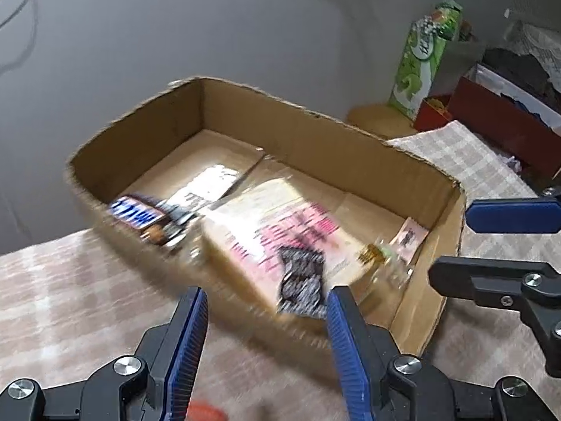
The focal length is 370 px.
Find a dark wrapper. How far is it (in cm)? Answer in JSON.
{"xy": [301, 279], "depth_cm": 18.6}
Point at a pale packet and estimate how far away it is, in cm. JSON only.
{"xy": [275, 229], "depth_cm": 22.4}
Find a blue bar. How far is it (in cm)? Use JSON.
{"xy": [138, 214], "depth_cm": 23.1}
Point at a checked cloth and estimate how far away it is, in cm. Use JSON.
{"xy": [36, 300], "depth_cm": 21.5}
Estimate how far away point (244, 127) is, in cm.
33.1
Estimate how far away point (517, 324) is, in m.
0.229
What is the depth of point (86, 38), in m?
0.484
